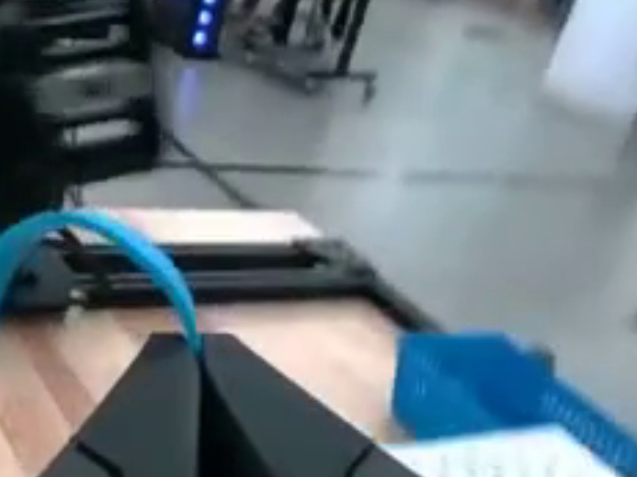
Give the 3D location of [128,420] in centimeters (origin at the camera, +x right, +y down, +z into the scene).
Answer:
(-1.7, 1.6, 7.9)

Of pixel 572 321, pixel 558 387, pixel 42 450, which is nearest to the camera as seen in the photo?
pixel 42 450

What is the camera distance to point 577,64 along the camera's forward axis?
5.692 meters

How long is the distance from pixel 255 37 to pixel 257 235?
15.146 ft

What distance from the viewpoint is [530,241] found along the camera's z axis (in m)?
3.969

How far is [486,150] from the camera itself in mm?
5017

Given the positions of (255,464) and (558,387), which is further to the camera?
(558,387)

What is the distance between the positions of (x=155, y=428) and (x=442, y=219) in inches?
150.85

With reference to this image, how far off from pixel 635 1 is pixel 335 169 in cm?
245.5

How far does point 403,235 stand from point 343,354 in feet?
9.284

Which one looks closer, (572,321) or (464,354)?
(464,354)

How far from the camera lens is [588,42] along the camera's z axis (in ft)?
18.530

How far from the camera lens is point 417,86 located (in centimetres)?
547.7

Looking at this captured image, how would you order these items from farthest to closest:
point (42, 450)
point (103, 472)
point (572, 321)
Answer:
point (572, 321) → point (42, 450) → point (103, 472)

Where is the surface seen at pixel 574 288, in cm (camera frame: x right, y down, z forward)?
(90.9, 18.0, 361.6)

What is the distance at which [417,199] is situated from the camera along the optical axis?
400.6cm

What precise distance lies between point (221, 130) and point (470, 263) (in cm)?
124.7

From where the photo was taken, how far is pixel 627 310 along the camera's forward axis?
357.0cm

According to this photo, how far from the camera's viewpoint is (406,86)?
5.456 m

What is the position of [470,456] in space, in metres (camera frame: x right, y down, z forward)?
(0.063, 0.095, 0.418)

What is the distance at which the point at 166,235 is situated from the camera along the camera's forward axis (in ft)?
2.707

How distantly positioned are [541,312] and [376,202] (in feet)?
2.791

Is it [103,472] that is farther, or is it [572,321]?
[572,321]
